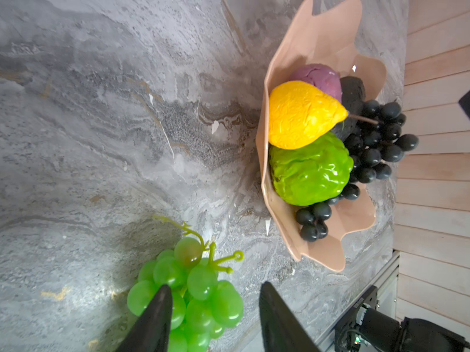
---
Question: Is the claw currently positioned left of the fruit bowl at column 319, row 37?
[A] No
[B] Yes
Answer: [B] Yes

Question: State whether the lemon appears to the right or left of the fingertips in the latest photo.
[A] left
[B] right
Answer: [B] right

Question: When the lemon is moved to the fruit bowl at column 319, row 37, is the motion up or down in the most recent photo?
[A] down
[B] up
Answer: [B] up

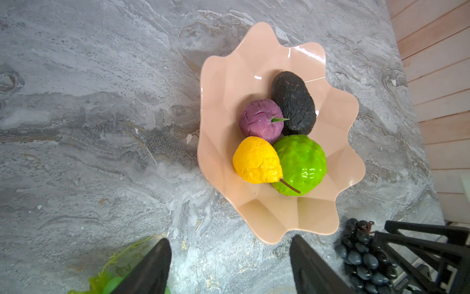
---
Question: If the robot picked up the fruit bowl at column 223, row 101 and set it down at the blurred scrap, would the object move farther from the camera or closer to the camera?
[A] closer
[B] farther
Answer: [A] closer

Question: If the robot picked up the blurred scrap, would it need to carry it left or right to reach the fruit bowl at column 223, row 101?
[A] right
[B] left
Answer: [A] right

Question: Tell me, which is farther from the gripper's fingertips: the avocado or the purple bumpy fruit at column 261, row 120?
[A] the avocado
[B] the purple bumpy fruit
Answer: [A] the avocado

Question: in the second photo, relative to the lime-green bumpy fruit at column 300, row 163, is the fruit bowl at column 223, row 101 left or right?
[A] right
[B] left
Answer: [B] left

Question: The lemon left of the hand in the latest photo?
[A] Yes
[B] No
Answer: [B] No

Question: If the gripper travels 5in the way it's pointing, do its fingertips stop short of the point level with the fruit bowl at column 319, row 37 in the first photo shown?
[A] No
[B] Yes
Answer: [B] Yes

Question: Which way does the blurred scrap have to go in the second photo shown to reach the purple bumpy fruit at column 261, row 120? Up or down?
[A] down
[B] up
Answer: [B] up

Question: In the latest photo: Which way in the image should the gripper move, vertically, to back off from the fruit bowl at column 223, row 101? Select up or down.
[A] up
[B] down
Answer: [B] down

